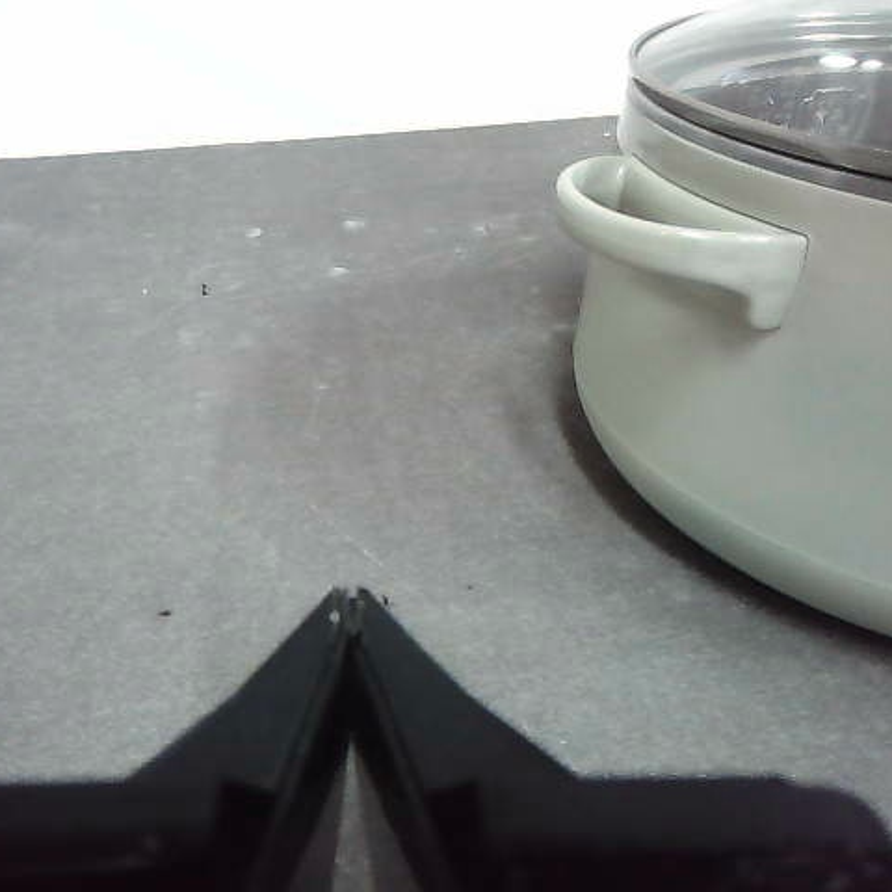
Query: To keep clear of the lid at (807, 78), should the operator jog the gripper to the left or right, as seen in the camera image?
Result: left
Query: Laying a cloth over one half of the frame, left or right, which half leaves the part of the pot at (753, 335) covered?
Result: right
